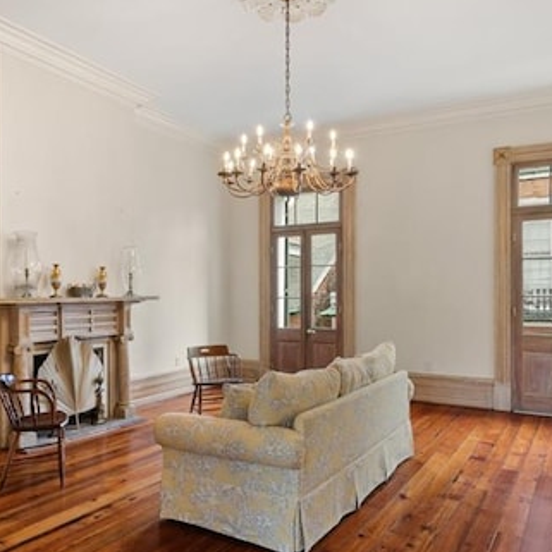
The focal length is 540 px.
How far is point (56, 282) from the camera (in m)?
5.26
